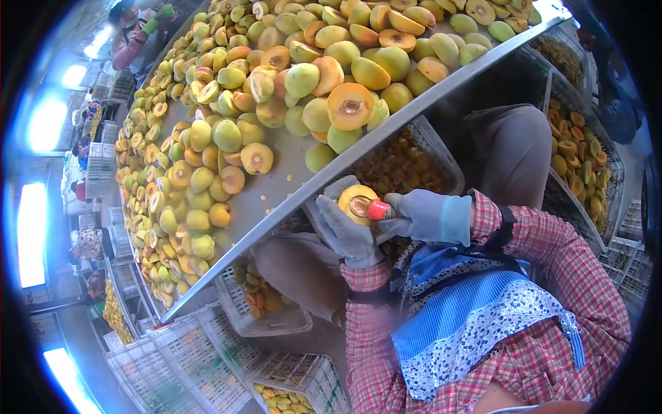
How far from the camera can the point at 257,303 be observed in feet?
2.23

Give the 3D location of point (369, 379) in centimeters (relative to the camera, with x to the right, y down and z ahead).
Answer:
(4.8, 24.0, 22.3)

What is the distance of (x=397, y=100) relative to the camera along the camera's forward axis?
0.29m

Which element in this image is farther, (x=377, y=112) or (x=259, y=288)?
(x=259, y=288)

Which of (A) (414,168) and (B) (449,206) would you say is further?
(A) (414,168)

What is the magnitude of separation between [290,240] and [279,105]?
25.8 centimetres

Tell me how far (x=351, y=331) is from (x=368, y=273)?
0.10 m

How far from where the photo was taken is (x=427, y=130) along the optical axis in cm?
42.4

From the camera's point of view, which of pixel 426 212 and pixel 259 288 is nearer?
pixel 426 212

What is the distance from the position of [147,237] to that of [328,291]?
2.036 ft

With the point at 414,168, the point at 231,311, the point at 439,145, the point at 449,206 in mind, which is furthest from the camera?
the point at 231,311

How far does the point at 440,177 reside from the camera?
19.85 inches

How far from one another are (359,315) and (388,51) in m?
0.41

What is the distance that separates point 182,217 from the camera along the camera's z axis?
0.44 metres

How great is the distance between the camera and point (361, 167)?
61.3cm

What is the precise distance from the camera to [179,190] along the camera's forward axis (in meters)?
0.44

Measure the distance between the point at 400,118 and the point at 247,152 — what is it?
10.42 inches

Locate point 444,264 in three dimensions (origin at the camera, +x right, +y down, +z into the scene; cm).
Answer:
(19.1, 9.9, 33.2)

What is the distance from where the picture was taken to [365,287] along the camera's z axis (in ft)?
0.95

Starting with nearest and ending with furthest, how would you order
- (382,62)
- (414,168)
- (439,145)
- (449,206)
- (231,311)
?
(449,206) < (382,62) < (439,145) < (414,168) < (231,311)

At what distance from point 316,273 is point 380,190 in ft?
1.19

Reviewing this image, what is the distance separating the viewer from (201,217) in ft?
1.32

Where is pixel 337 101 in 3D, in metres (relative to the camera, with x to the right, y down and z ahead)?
(0.002, -0.138, 0.251)
